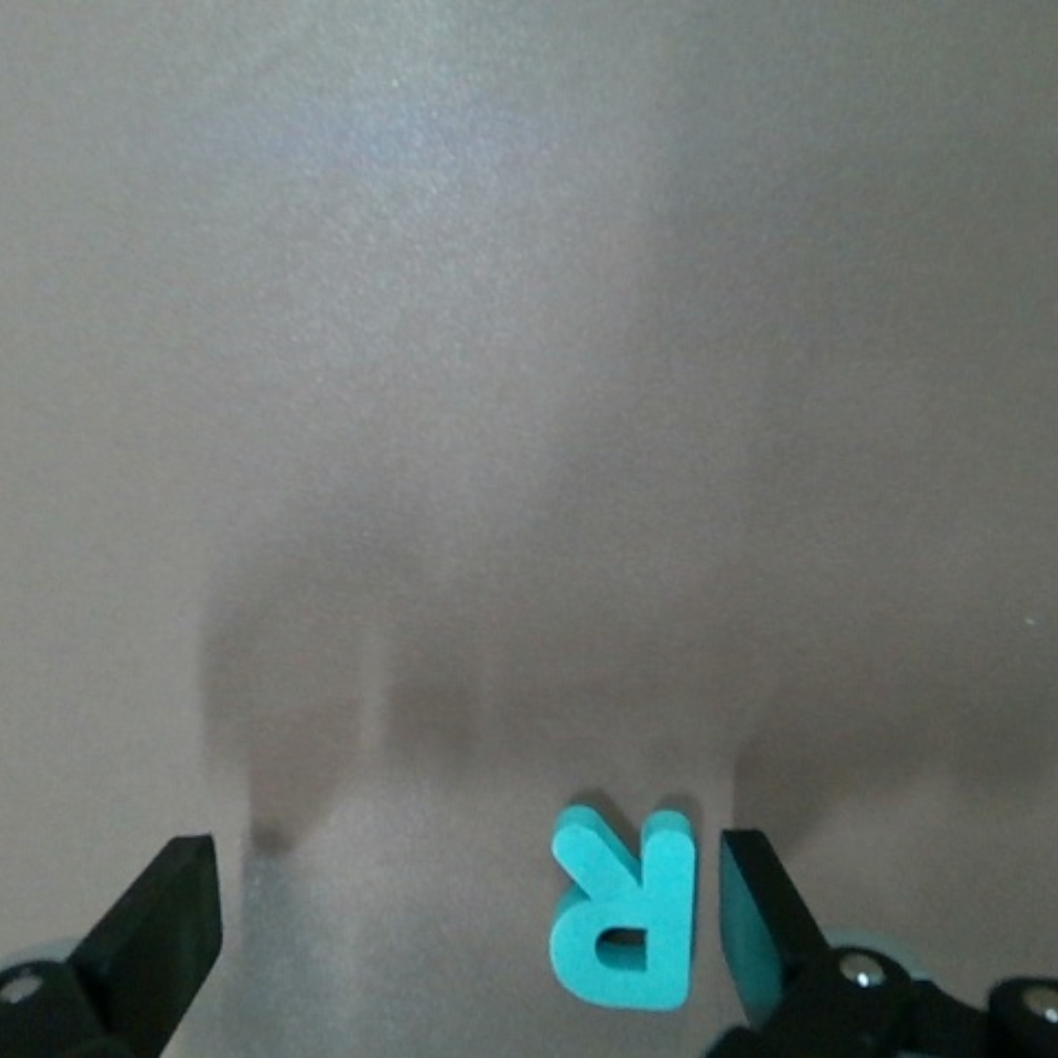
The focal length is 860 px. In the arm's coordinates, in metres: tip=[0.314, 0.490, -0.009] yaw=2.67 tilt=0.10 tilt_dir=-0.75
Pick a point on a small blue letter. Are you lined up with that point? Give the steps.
Small blue letter: pixel (622, 893)
Where the gripper would land: (471, 842)
Offset right in the picture ≈ 0.029 m
Offset up in the picture ≈ -0.003 m
Picture right, in the arm's axes = (cos(yaw), sin(yaw)) = (cos(2.67), sin(2.67)) = (-0.891, 0.454)
Picture up, in the arm's axes = (-sin(yaw), cos(yaw)) = (-0.454, -0.891)
Move = offset right · picture right + offset up · picture up = 0.029 · (-0.891, 0.454) + (-0.003) · (-0.454, -0.891) = (-0.024, 0.016) m
Target = tip + move = (0.314, 0.490) + (-0.024, 0.016) = (0.290, 0.506) m
Distance to move = √((-0.024)² + 0.016²) = 0.029 m
Lined up (within 0.02 m)? 0.029 ≥ 0.02, so no
